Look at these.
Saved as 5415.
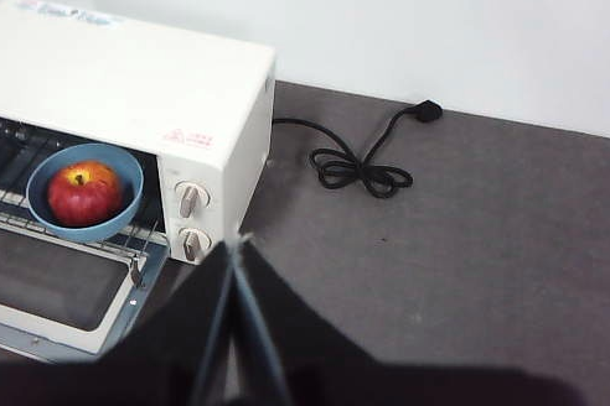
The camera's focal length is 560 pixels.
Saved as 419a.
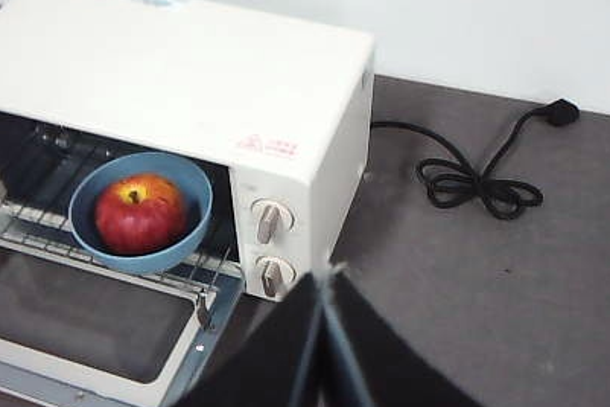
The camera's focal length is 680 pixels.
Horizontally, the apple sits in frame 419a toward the left.
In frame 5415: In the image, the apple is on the left.
